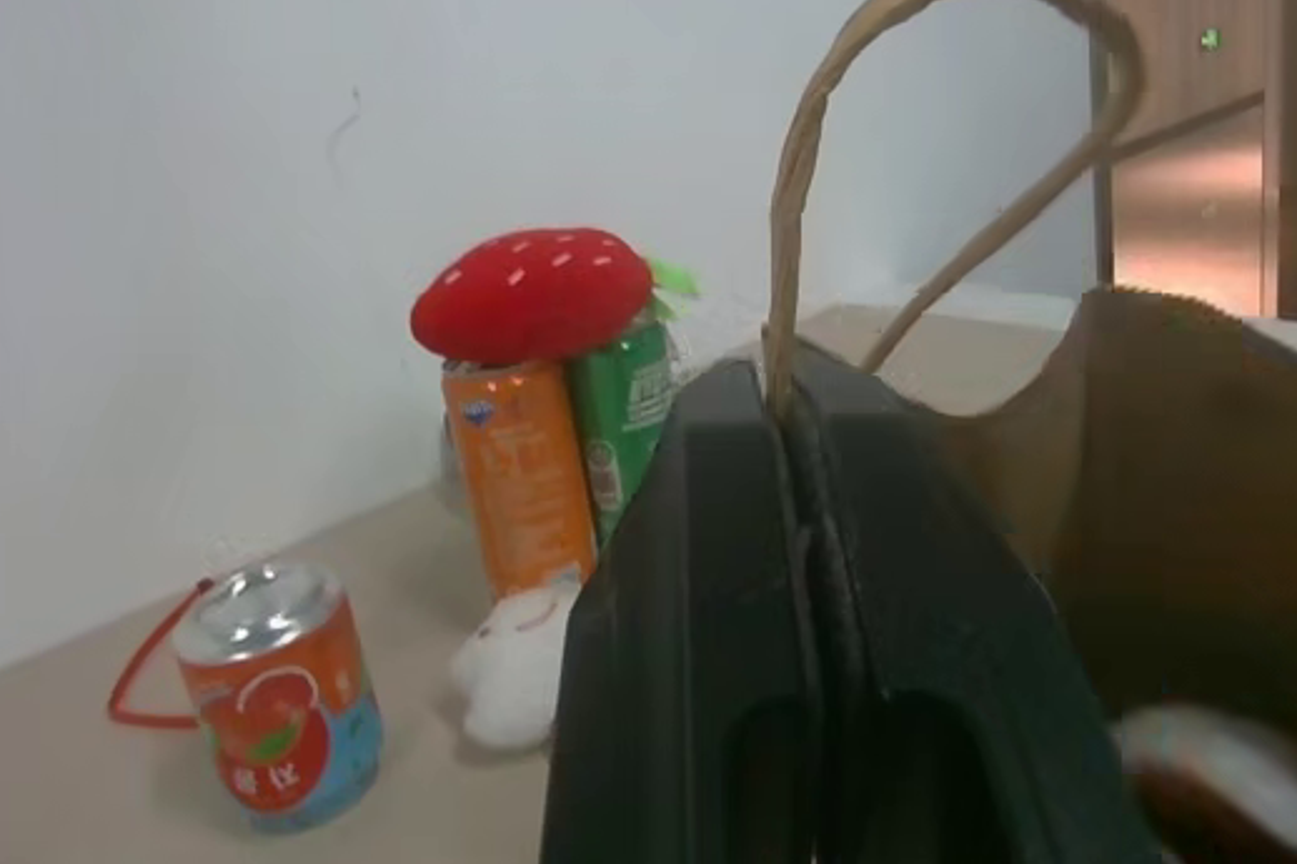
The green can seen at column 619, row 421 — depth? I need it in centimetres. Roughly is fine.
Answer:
50 centimetres.
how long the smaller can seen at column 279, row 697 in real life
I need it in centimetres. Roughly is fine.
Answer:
11 centimetres.
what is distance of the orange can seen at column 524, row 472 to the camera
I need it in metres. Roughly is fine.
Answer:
0.47 metres.
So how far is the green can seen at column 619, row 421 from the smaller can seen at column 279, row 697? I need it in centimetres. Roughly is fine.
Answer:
20 centimetres.
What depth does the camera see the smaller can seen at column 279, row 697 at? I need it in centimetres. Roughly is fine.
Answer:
38 centimetres.
